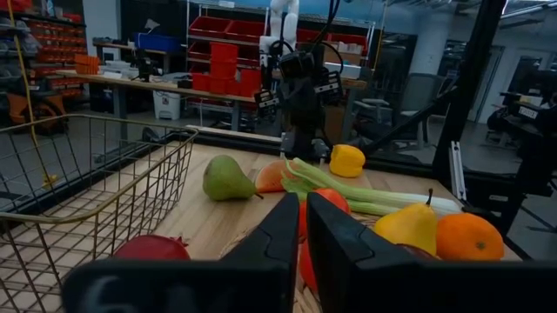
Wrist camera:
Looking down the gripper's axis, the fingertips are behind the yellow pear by 18.8 cm.
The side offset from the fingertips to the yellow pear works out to 13.8 cm right.
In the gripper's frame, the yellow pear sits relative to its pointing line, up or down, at 13.3 cm down.
